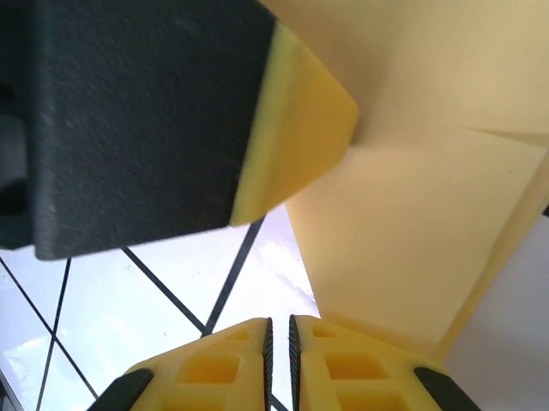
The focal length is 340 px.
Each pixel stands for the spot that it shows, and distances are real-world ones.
### Measure how far the spot at column 468, row 105 and the spot at column 356, row 343 are from each other.
6.0 cm.

### What's the as-the-crow-flies distance from the spot at column 527, row 205 to the spot at column 337, row 30?
6.4 cm.

### distance the spot at column 485, row 377 and the spot at column 527, row 188
4.7 cm.

### Tell me the distance from the viewpoint to the spot at column 356, row 343.
7.2 cm.

### Estimate the distance from the camera to the spot at column 136, row 330.
16.3 cm.

